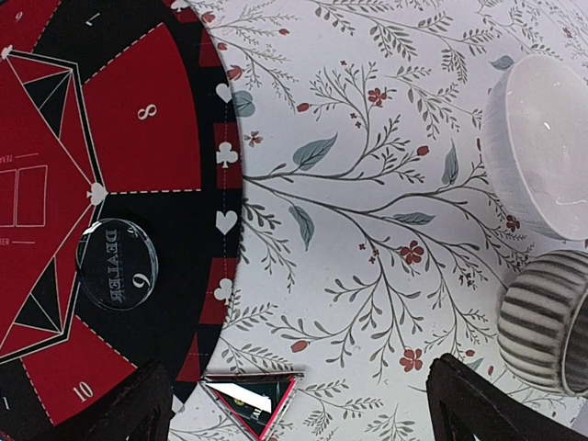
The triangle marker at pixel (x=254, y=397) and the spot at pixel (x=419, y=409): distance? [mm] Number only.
122

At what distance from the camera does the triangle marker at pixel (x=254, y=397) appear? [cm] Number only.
18.1

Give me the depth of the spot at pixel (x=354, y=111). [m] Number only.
0.194

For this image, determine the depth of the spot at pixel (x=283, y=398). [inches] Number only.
7.2

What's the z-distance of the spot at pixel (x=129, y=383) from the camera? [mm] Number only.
73

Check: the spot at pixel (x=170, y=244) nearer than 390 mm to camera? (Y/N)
Y

